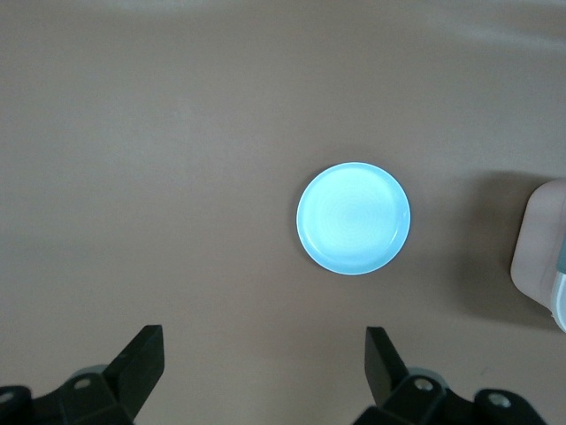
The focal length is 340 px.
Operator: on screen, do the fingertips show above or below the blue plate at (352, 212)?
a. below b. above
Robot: a
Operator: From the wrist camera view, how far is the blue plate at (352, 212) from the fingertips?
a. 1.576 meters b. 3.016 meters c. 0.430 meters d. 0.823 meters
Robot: c
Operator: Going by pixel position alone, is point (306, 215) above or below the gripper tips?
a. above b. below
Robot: a
